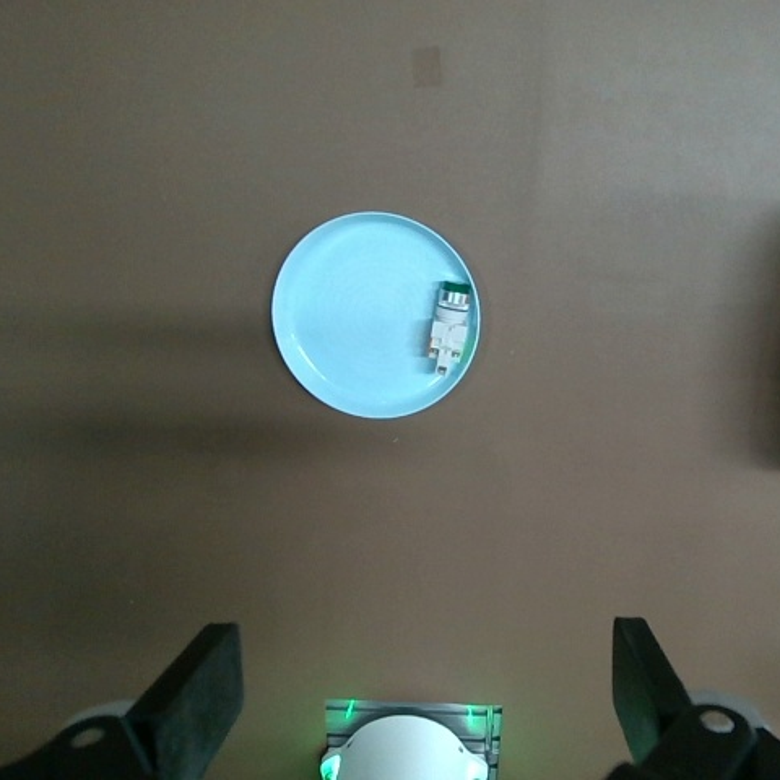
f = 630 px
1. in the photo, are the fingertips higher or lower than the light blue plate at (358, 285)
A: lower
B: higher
A: lower
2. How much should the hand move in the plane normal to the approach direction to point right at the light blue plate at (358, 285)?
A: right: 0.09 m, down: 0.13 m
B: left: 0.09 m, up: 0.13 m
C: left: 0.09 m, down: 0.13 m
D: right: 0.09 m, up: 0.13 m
B: left: 0.09 m, up: 0.13 m
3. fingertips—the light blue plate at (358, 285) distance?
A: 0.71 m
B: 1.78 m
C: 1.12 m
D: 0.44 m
D: 0.44 m
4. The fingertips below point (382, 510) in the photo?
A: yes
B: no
A: yes
